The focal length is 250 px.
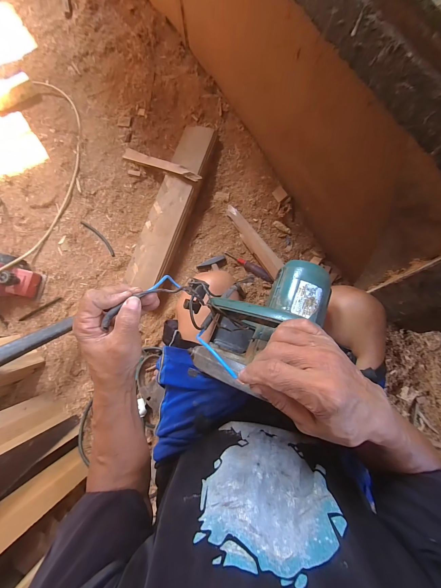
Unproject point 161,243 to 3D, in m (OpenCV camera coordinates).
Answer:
(-0.180, -0.153, 0.772)

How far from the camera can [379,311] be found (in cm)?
43.8

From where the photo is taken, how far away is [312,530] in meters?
0.25

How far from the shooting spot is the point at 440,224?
343mm

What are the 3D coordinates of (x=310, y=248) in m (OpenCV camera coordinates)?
(0.290, -0.148, 0.808)

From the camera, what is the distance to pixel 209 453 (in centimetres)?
37.0

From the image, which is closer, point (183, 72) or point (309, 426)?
point (309, 426)

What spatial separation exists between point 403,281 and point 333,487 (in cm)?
31.0

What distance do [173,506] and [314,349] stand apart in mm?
241

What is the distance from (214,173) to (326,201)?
15.38 inches

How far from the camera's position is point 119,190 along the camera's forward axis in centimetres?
85.9

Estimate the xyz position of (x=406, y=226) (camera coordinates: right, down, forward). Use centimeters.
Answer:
(28.7, -10.5, 38.7)

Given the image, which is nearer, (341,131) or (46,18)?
(341,131)

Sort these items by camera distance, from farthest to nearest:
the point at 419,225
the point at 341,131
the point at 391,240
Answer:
1. the point at 341,131
2. the point at 391,240
3. the point at 419,225

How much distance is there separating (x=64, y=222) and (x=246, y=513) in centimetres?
92.0

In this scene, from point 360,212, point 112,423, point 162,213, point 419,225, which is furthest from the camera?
point 162,213

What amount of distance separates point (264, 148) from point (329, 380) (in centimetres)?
82.0

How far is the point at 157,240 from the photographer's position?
30.56 inches

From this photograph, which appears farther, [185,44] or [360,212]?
[185,44]

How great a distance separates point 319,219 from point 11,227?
99.7cm

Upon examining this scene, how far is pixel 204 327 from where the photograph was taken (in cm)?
34.0

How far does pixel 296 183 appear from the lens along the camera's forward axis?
0.76m

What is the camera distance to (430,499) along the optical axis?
11.13 inches
